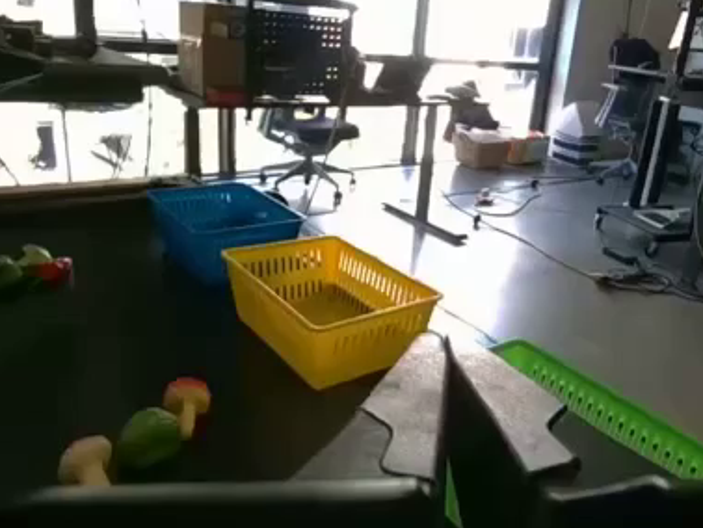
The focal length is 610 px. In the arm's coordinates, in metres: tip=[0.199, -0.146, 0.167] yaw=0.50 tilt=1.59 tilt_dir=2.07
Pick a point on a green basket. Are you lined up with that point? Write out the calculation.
Green basket: pixel (618, 413)
Spot straight below the gripper: below the picture
Offset right in the picture ≈ 0.128 m
Offset up in the picture ≈ 0.194 m
Picture right, in the arm's axes = (cos(yaw), sin(yaw)) = (cos(0.50), sin(0.50)) = (0.878, 0.479)
Picture up, in the arm's axes = (-sin(yaw), cos(yaw)) = (-0.479, 0.878)
Move = offset right * picture right + offset up * picture up = 0.128 * (0.878, 0.479) + 0.194 * (-0.479, 0.878) = (0.019, 0.232) m
Goal = tip + move = (0.199, -0.146) + (0.019, 0.232) = (0.218, 0.086) m
Length of the move = sqrt(0.019^2 + 0.232^2) = 0.233 m
Lined up (within 0.02 m)? 0.233 >= 0.02, so no
